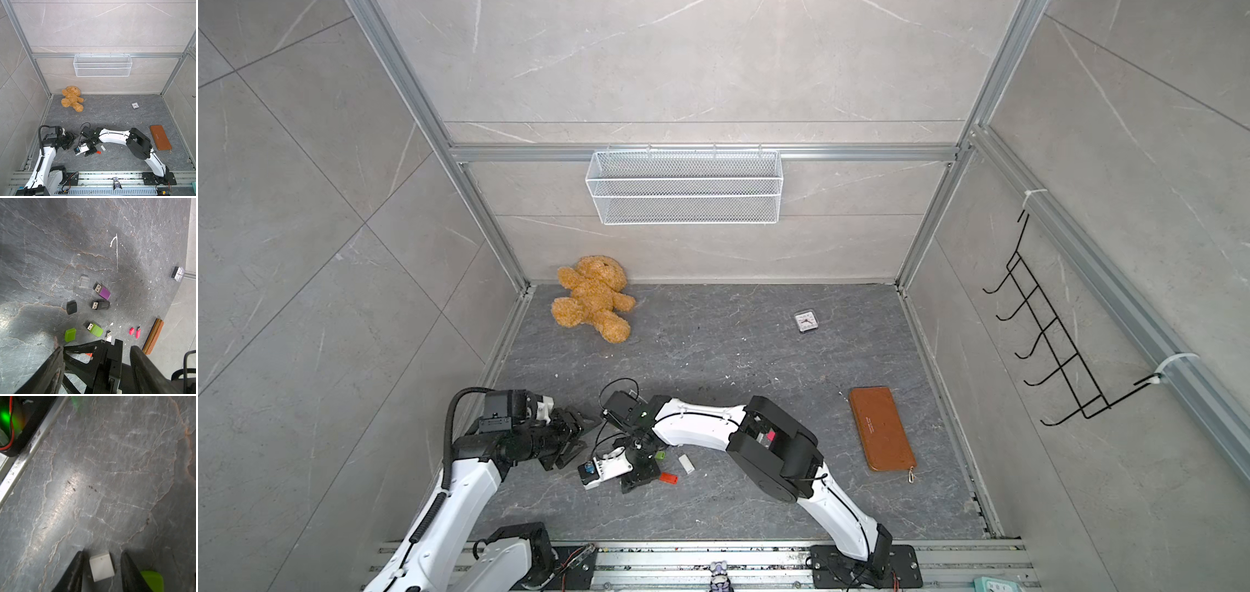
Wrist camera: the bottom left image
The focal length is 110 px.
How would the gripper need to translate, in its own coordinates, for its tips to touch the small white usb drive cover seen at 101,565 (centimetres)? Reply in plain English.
I can touch the small white usb drive cover seen at 101,565 with my fingertips by moving 0.2 cm to the left, 0.5 cm down and 0.4 cm back.
